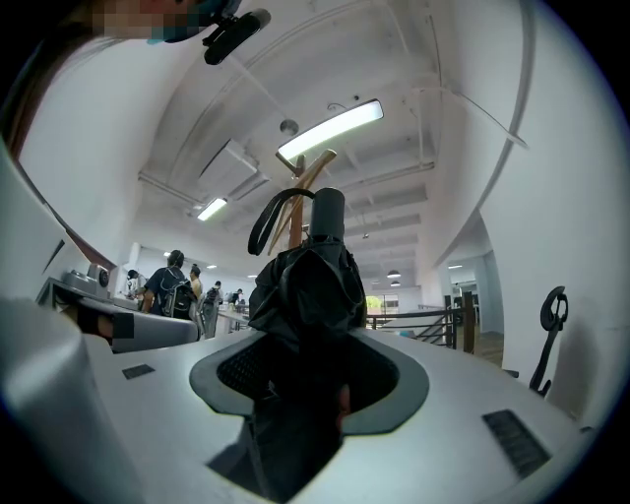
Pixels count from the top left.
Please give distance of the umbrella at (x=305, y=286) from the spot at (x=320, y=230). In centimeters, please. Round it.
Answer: approximately 5 cm
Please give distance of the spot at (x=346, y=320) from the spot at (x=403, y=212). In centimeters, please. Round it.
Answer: approximately 412 cm
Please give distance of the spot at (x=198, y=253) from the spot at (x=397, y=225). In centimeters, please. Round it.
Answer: approximately 542 cm
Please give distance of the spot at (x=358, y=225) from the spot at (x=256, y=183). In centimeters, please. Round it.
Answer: approximately 303 cm
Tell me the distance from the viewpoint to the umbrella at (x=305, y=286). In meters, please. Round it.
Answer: approximately 0.09 m
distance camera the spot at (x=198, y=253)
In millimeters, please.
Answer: approximately 3357 mm
